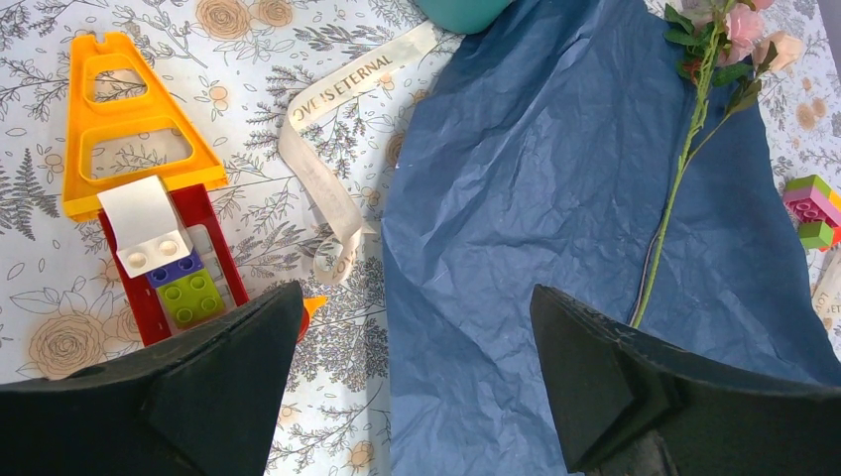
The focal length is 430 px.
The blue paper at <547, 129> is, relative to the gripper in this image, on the right.
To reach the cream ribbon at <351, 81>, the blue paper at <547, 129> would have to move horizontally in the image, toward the left.
